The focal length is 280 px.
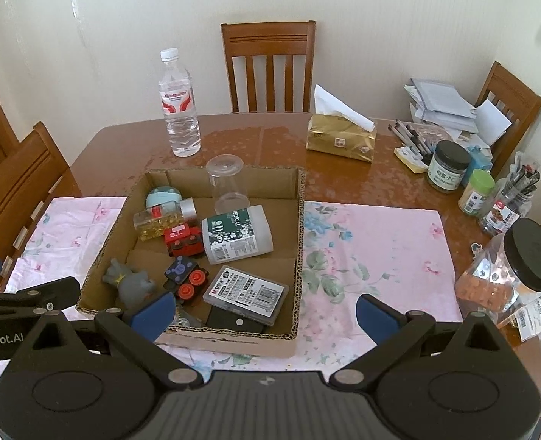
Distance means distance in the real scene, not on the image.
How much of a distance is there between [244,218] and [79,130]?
1.69 meters

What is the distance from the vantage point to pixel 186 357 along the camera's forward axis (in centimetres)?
30.0

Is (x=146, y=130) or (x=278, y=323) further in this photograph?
(x=146, y=130)

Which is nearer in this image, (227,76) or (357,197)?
(357,197)

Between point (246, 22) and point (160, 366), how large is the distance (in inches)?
51.07

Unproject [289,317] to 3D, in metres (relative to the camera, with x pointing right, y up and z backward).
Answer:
(0.022, -0.113, -0.315)

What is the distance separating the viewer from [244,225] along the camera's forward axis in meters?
0.35

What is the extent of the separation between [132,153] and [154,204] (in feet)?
0.83

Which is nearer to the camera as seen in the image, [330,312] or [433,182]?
[330,312]

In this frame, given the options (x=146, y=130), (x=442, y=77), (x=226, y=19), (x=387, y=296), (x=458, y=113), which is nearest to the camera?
(x=387, y=296)

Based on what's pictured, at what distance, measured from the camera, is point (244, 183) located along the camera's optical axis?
401 millimetres

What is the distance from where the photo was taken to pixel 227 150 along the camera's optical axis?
0.56 m

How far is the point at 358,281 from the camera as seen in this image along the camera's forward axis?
358mm

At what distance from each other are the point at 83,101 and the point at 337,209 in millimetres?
1597

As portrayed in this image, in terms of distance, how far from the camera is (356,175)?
0.50 metres

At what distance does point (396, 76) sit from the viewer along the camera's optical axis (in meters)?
1.12

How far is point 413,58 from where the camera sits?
3.409ft

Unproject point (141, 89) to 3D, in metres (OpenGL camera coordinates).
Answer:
(-0.668, 0.683, -1.247)

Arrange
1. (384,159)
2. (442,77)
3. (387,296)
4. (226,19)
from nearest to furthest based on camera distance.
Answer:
(387,296) < (384,159) < (226,19) < (442,77)

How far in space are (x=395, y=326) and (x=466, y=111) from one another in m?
1.24

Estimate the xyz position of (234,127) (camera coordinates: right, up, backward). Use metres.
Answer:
(-0.082, 0.212, -0.620)

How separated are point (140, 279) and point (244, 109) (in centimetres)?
112.5

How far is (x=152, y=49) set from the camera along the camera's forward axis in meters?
1.08
